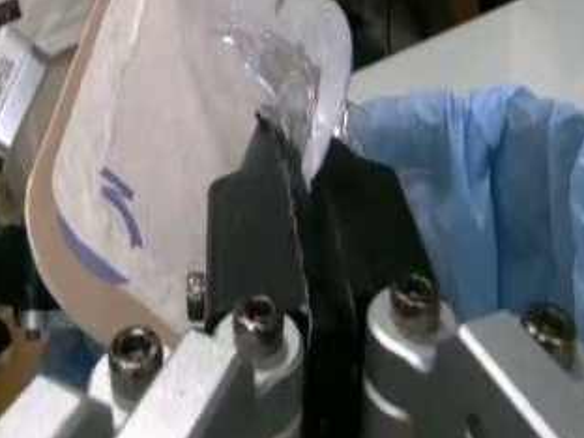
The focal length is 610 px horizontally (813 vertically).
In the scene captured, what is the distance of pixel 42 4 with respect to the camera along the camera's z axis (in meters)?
0.979

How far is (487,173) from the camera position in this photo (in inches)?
9.67

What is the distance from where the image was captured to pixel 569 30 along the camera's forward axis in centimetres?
63.1

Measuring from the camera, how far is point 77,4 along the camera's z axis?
3.283 ft

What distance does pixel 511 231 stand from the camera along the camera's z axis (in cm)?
24.7

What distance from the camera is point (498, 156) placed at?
9.58 inches

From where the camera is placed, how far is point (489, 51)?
2.115 ft
